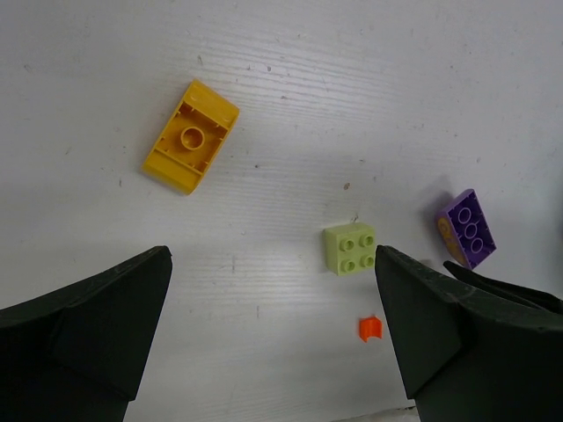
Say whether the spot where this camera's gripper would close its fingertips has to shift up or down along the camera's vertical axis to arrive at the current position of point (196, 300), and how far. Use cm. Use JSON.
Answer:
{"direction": "down", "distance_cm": 4.2}

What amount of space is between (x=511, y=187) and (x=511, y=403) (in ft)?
1.004

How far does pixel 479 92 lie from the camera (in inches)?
11.04

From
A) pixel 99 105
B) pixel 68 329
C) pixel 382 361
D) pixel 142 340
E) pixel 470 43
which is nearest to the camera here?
pixel 68 329

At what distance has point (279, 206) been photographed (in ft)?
0.793

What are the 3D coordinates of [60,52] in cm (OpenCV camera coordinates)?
(-12.0, -8.7, 18.2)

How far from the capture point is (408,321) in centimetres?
11.0

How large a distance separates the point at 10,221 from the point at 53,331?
15.4 centimetres

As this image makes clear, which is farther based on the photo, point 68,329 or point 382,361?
point 382,361

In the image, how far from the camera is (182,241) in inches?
8.82

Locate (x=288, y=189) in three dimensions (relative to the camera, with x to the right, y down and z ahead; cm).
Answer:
(0.3, -1.9, 24.2)

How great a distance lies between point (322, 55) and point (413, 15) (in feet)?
0.261

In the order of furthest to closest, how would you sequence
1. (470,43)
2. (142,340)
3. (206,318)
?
(470,43), (206,318), (142,340)

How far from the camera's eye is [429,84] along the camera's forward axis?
26.3 cm

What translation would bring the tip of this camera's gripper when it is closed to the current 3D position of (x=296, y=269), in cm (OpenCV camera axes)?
(1.5, 2.4, 10.7)

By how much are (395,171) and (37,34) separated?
0.241m

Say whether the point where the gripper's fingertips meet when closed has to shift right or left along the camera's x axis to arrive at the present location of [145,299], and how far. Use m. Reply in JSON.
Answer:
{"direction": "left", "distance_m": 0.045}

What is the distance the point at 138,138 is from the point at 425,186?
0.218 m

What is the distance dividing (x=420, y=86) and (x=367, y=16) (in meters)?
0.066

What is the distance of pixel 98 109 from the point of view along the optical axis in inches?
7.60

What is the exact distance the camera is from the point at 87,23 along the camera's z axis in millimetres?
183

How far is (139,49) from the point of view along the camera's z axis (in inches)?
7.63

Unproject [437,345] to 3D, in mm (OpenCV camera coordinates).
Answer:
(40, 34, 90)

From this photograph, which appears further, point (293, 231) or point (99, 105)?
point (293, 231)

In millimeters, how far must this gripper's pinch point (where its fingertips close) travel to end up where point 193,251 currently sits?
96

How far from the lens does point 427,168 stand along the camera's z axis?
0.912 feet

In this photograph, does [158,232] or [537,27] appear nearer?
[158,232]
